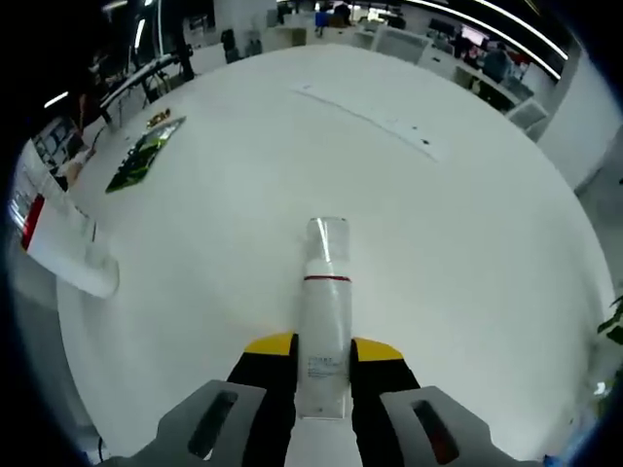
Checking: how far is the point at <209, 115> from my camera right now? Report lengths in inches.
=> 9.7
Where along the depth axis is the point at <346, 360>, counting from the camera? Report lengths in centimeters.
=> 9.2
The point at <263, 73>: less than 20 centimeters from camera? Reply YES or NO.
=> NO
